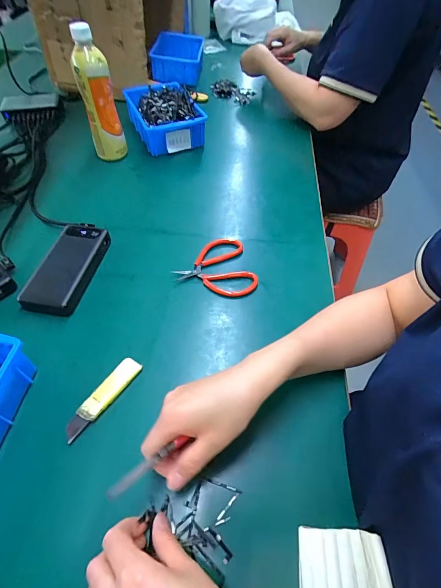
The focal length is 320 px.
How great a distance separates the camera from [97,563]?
257mm

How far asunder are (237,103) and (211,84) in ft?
0.45

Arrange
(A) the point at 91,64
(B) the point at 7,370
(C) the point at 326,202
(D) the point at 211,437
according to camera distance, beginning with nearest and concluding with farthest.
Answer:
1. (D) the point at 211,437
2. (B) the point at 7,370
3. (A) the point at 91,64
4. (C) the point at 326,202

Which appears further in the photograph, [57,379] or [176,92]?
[176,92]

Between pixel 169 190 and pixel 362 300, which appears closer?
pixel 362 300

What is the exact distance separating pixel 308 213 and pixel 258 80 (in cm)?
55.1

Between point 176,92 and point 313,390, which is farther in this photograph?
point 176,92

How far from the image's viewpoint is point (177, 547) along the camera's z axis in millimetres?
265

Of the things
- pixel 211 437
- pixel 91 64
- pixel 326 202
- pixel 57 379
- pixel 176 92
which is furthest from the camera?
pixel 326 202

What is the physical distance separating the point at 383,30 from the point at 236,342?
0.71 metres

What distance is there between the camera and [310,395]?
14.29 inches

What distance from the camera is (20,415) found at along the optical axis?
0.36 m

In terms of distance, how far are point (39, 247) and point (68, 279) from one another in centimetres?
12.7

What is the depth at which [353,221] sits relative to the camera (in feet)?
3.38

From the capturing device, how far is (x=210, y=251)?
516mm

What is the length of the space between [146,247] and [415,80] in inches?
27.75

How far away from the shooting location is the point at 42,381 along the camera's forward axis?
394 millimetres

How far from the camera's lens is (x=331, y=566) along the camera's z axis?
0.28m

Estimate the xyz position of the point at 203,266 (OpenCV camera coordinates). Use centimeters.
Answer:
(-2.6, -4.3, 49.9)

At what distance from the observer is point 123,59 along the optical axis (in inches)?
33.42

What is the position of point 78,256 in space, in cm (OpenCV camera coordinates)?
(-21.5, -5.7, 48.6)

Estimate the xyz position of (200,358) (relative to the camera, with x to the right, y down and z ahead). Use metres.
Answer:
(-0.026, 0.082, 0.408)

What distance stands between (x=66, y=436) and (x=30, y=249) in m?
0.33
